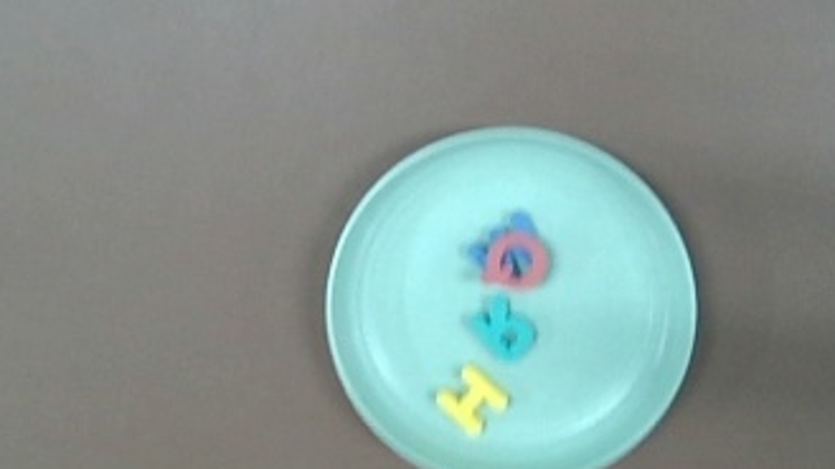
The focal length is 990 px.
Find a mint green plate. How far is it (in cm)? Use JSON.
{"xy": [600, 376], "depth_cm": 55.4}
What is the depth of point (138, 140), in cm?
55.9
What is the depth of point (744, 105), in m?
0.53
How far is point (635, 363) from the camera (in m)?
0.55
